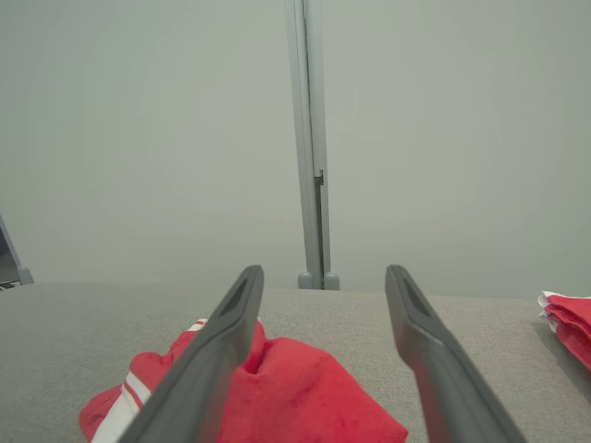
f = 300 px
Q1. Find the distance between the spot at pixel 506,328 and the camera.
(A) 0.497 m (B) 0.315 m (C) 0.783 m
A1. B

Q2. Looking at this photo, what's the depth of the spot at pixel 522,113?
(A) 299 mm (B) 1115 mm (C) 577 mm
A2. C

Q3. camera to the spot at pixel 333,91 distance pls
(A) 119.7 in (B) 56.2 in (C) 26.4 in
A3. C

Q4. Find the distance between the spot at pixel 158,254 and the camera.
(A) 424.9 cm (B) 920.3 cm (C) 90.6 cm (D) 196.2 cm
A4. C

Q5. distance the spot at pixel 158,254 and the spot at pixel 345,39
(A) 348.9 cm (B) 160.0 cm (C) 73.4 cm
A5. C

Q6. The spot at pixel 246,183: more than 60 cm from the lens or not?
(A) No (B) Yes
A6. B

